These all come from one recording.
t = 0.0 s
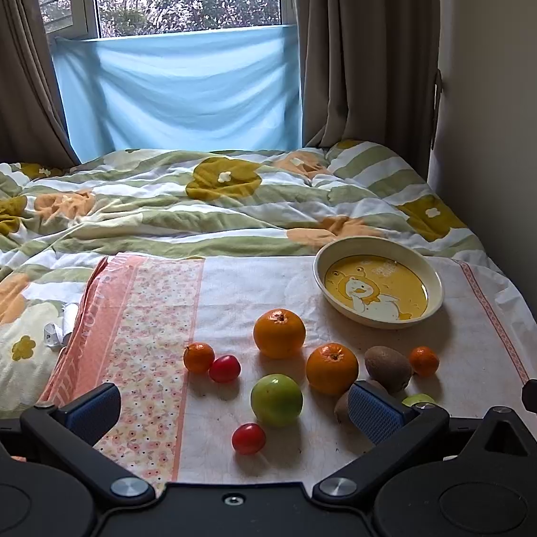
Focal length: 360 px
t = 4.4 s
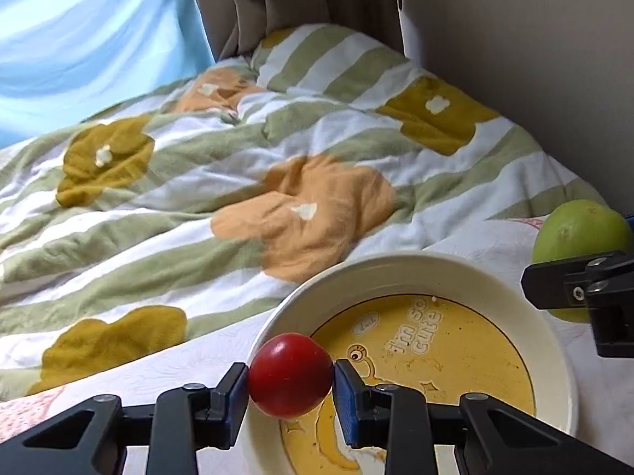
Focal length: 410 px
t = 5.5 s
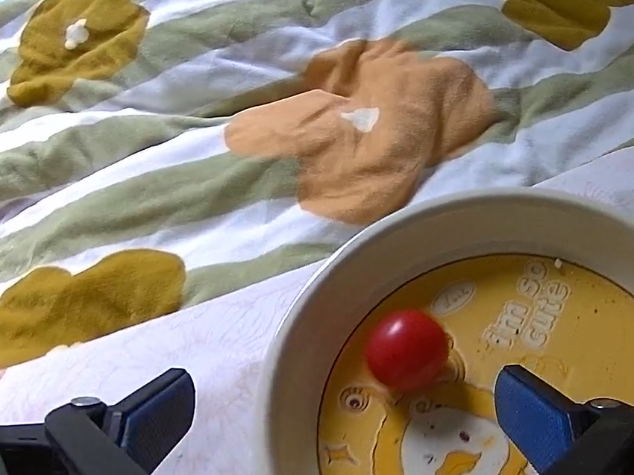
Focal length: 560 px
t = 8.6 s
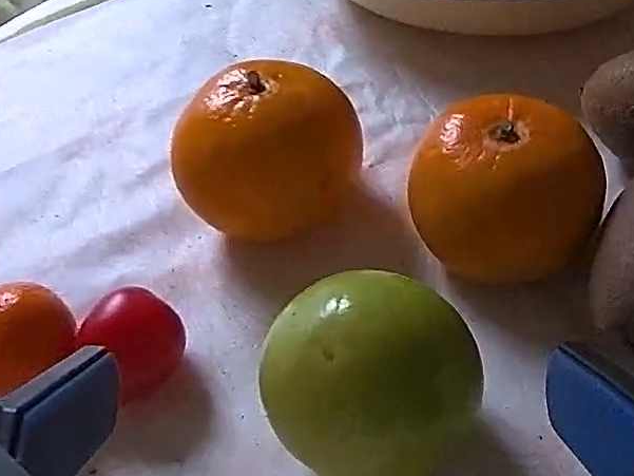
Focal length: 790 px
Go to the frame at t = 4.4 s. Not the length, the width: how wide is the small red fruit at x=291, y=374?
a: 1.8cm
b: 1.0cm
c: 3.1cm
c: 3.1cm
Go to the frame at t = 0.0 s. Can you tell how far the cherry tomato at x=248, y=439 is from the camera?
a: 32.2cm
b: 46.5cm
a: 32.2cm
